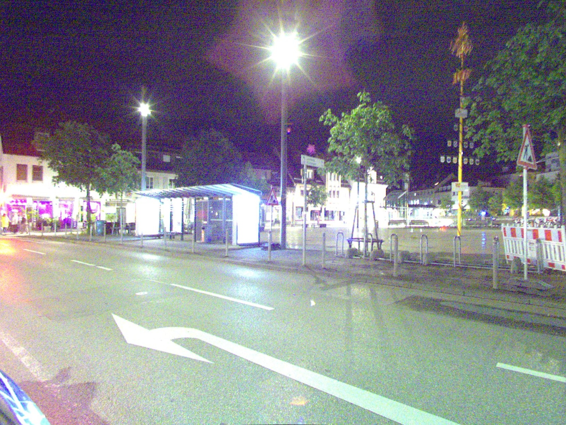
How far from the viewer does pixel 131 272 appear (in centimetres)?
911

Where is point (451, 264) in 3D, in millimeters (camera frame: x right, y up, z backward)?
(4420, -1311, -9172)

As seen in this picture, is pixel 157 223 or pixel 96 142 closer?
pixel 157 223

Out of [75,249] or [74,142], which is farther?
[74,142]

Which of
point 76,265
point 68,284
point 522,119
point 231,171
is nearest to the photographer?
point 68,284

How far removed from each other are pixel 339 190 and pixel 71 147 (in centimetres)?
4050

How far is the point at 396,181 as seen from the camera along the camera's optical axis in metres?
13.0

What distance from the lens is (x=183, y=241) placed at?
64.5 ft

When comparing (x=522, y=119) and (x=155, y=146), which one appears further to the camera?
(x=155, y=146)

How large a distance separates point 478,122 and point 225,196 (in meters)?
11.3

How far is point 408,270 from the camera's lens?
8852mm

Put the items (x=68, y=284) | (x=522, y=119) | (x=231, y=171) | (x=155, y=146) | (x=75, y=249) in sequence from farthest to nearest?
(x=155, y=146) > (x=231, y=171) > (x=75, y=249) > (x=522, y=119) > (x=68, y=284)

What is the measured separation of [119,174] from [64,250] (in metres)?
9.19

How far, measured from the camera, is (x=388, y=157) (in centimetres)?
1148

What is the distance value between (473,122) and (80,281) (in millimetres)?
10356

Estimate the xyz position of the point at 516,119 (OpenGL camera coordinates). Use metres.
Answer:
(5.72, 2.20, -8.54)

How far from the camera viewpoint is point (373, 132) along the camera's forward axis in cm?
1245

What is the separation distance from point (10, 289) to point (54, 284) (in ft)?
2.44

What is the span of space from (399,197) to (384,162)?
36.4 m

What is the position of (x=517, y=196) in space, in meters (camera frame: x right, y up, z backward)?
(46.12, 3.02, -68.71)

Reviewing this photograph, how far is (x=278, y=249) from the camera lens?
46.2 ft

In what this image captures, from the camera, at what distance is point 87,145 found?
88.9ft

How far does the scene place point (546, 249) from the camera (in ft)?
26.8
